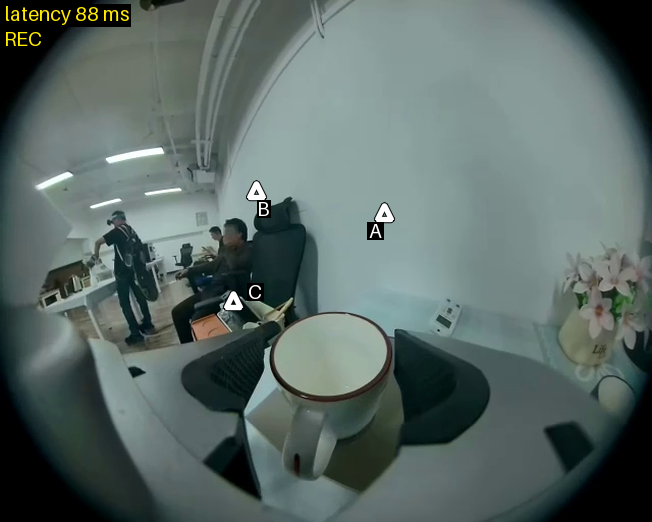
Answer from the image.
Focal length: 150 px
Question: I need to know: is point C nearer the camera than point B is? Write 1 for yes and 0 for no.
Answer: 1

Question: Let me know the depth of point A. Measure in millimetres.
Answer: 415 mm

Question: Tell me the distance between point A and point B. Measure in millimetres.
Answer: 1187 mm

